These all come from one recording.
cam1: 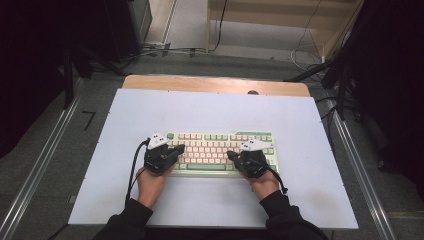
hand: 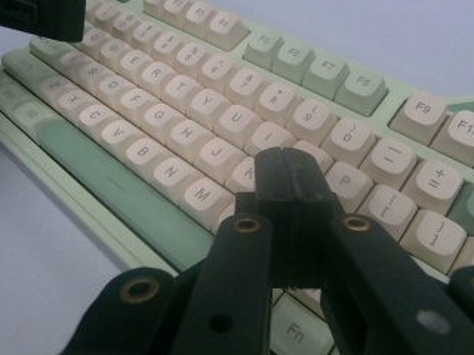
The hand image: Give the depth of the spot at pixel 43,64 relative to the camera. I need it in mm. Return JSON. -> {"answer_mm": 194}
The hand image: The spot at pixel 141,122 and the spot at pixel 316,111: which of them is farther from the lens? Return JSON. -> {"answer": "spot at pixel 141,122"}
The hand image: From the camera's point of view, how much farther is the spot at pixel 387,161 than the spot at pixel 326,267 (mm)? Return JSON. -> {"answer_mm": 47}
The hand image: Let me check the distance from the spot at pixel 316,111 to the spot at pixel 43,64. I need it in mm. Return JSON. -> {"answer_mm": 161}
